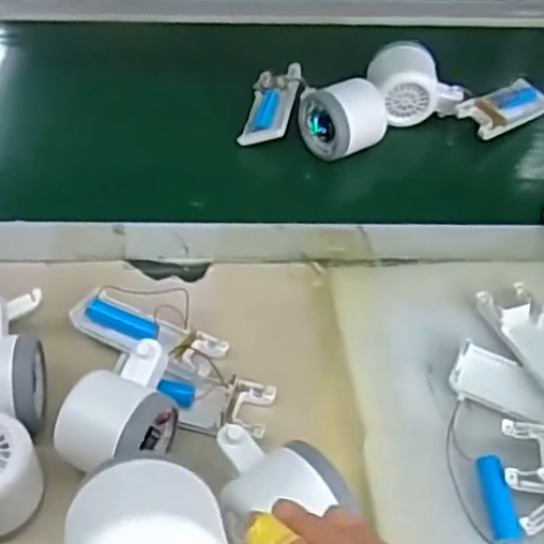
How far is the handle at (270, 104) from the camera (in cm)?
66.4
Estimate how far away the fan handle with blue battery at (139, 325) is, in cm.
50.4
